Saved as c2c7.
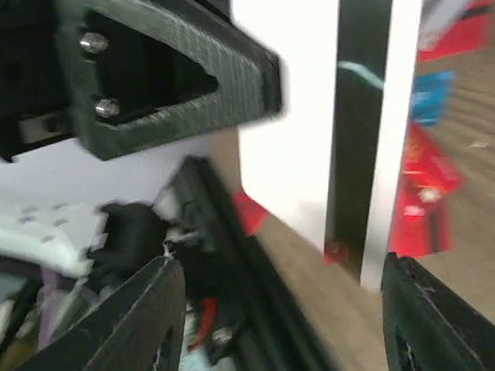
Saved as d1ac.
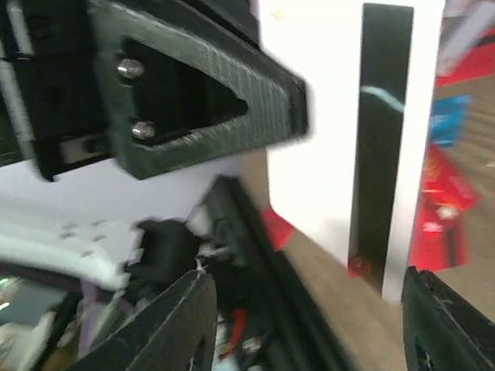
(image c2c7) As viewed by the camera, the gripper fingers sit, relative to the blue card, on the left.
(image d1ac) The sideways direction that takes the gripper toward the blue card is right.
